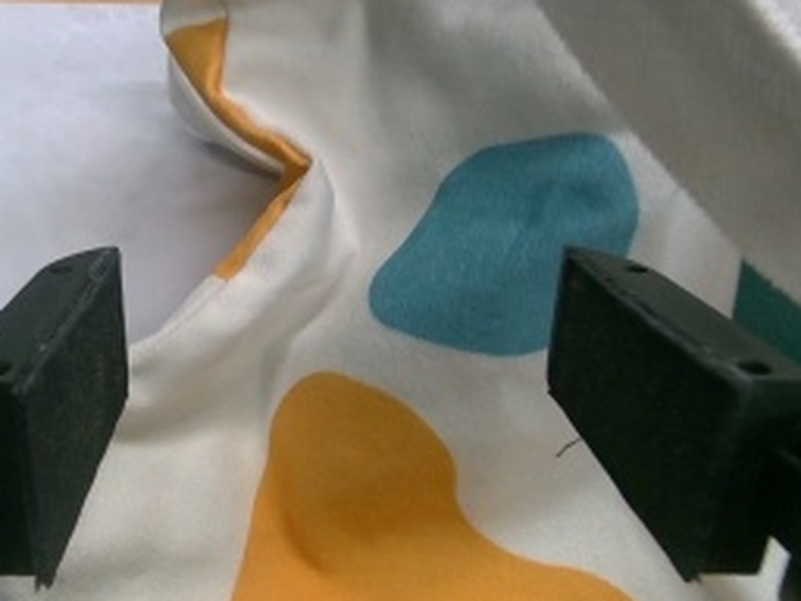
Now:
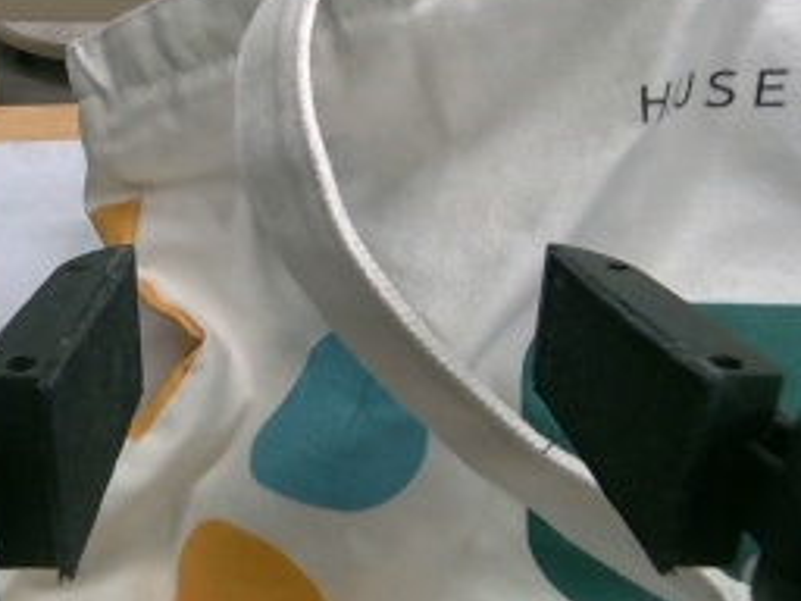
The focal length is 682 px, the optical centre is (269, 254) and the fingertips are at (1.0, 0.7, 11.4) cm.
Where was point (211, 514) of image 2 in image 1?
[317, 367]
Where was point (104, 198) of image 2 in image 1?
[184, 19]
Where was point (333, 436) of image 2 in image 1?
[491, 262]
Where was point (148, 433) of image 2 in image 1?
[242, 272]
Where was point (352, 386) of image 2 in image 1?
[512, 207]
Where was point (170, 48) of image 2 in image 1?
out of view
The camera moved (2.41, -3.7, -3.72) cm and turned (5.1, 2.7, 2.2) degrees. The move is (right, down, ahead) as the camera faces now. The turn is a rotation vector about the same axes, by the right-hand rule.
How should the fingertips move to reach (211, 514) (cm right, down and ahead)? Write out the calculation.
Match in image 1: (317, 367)
Lens distortion: small
Corrected for the turn = (317, 367) rotated by (-5.1, -2.7, -2.2) degrees = (291, 429)
Shift in y = 429 - 514 = -85 px
Pixels from centre = 429 - 254 = 175 px
Depth = (focal length * move down - pixels from centre * move ahead) / shift = (682 * (-3.7) - 175 * (-3.72)) / (-85) = (-2523.4 - (-651)) / (-85) = -1872.4 / (-85) = 22.0 cm
Right of the camera = (x - centre x) * depth / focal length = (211 - 269) * 22.0 / 682 = -1.9 cm
Down from the camera = (y - centre y) * depth / focal length = (514 - 254) * 22.0 / 682 = 8.4 cm
Offset = (right, down, depth) - fingertips = (-1.9, 8.4, 22.0) - (1.0, 0.7, 11.4) = (-2.9, 7.7, 10.6) cm
Is that point where the fingertips would close? no
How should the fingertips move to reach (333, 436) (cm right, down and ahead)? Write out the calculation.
Match in image 1: (491, 262)
Lens distortion: small
Corrected for the turn = (491, 262) rotated by (-5.1, -2.7, -2.2) degrees = (458, 315)
Shift in x = 458 - 333 = 125 px
Pixels from centre = 458 - 269 = 189 px
Depth = (focal length * move right - pixels from centre * move ahead) / shift = (682 * 2.41 - 189 * (-3.72)) / 125 = (1643.62 - (-703.08)) / 125 = 2346.7 / 125 = 18.8 cm
Right of the camera = (x - centre x) * depth / focal length = (333 - 269) * 18.8 / 682 = 1.8 cm
Down from the camera = (y - centre y) * depth / focal length = (436 - 254) * 18.8 / 682 = 5.0 cm
Offset = (right, down, depth) - fingertips = (1.8, 5.0, 18.8) - (1.0, 0.7, 11.4) = (0.8, 4.3, 7.4) cm
Is that point where the fingertips would close? no
